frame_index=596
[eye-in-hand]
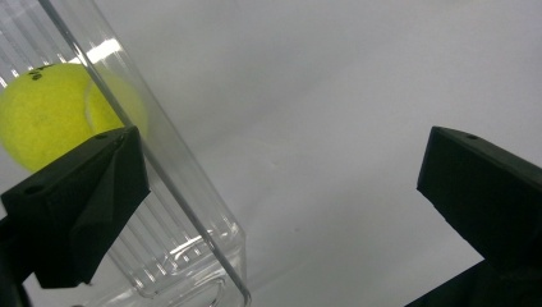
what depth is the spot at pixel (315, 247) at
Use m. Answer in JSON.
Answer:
{"answer_m": 0.223}
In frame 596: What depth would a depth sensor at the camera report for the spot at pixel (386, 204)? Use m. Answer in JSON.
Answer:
{"answer_m": 0.223}
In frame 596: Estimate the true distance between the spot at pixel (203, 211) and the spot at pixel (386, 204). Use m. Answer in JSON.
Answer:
{"answer_m": 0.145}
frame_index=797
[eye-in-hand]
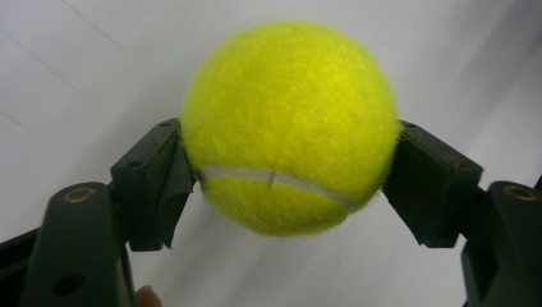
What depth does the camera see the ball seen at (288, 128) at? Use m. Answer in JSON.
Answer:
{"answer_m": 0.058}
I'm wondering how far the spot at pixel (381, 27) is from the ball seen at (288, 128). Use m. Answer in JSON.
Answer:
{"answer_m": 0.165}
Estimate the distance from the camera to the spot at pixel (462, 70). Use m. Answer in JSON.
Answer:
{"answer_m": 0.200}
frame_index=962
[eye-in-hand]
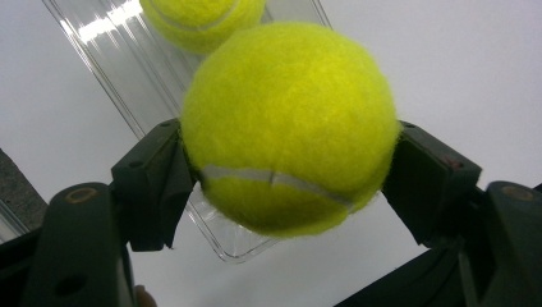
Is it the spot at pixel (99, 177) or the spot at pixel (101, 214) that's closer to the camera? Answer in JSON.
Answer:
{"answer": "spot at pixel (101, 214)"}
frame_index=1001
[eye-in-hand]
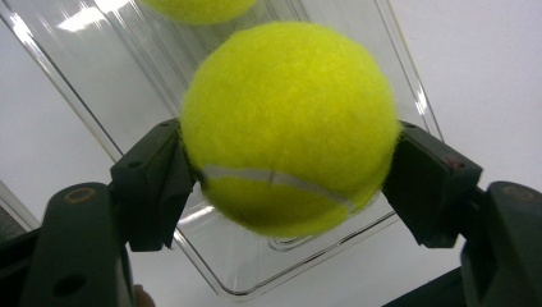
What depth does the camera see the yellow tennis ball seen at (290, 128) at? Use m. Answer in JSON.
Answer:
{"answer_m": 0.058}
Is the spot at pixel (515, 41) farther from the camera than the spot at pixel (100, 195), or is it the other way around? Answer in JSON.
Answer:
{"answer": "spot at pixel (515, 41)"}
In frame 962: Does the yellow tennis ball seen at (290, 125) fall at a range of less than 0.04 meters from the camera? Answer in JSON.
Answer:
{"answer": false}
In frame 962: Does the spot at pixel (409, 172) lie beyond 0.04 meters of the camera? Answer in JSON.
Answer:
{"answer": true}
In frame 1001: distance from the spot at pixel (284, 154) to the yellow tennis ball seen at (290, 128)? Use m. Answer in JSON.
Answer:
{"answer_m": 0.006}
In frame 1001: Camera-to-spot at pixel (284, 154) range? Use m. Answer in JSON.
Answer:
{"answer_m": 0.060}
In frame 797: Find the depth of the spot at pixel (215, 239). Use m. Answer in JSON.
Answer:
{"answer_m": 0.159}
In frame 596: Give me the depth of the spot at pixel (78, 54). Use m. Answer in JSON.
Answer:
{"answer_m": 0.184}
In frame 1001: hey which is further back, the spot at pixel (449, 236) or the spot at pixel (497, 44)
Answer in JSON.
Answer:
{"answer": "spot at pixel (497, 44)"}
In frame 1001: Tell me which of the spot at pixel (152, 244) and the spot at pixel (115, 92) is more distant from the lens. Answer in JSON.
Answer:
{"answer": "spot at pixel (115, 92)"}
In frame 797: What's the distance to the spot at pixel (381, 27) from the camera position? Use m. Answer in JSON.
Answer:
{"answer_m": 0.185}
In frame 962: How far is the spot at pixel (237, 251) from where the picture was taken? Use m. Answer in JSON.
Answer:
{"answer_m": 0.219}
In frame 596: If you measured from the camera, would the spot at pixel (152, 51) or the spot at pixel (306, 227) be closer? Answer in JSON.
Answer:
{"answer": "spot at pixel (152, 51)"}
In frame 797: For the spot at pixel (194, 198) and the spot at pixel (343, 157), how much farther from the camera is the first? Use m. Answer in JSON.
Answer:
{"answer_m": 0.094}
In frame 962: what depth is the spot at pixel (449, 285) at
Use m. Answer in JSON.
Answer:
{"answer_m": 0.254}
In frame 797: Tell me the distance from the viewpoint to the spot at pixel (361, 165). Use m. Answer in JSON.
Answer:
{"answer_m": 0.066}
